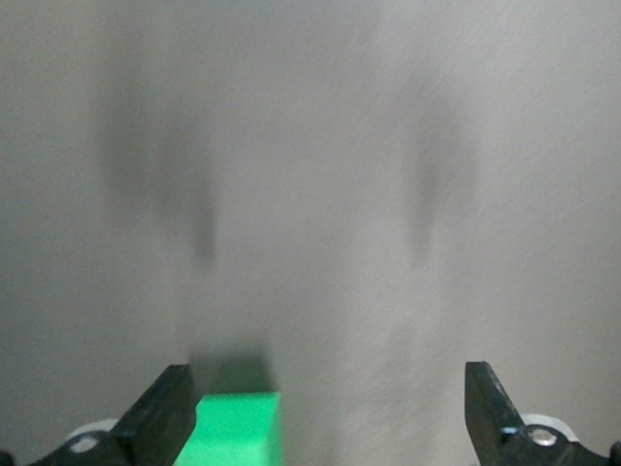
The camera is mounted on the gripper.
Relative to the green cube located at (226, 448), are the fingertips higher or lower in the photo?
In the photo, the fingertips appear higher than the green cube located at (226, 448).
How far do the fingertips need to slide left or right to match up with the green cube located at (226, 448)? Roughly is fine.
4 centimetres to the left, roughly.
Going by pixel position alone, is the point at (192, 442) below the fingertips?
Yes.
